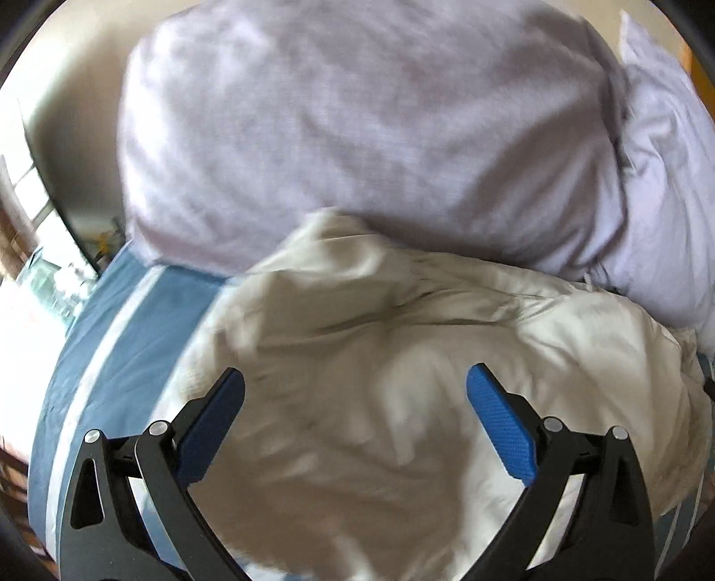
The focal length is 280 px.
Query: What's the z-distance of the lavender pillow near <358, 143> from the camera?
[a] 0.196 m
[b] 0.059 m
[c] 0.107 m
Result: [a] 0.196 m
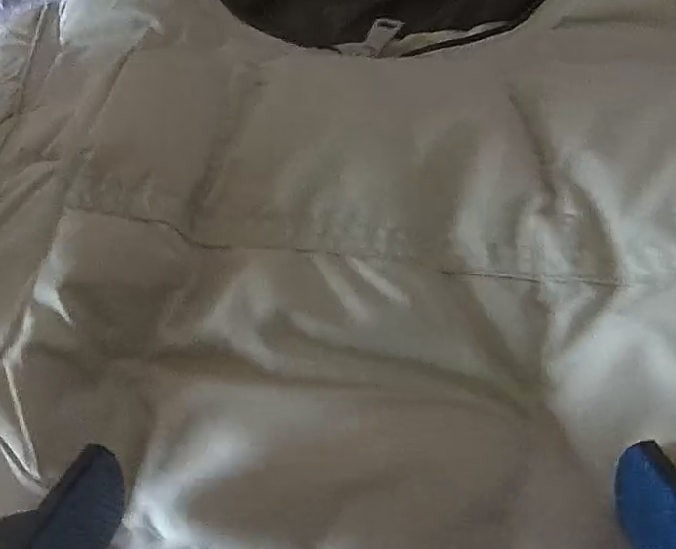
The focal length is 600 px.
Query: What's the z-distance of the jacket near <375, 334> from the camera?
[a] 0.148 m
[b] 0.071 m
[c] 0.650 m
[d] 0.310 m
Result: [a] 0.148 m
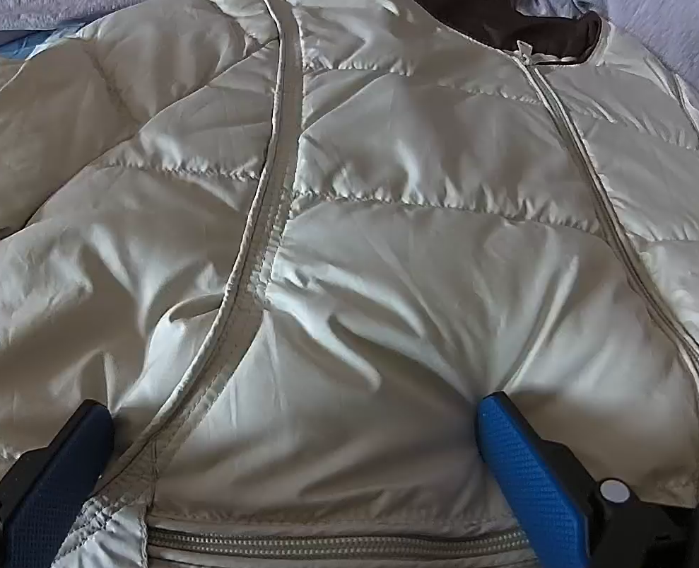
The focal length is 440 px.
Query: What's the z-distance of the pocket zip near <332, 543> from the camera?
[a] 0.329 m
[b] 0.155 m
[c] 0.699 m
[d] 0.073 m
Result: [d] 0.073 m
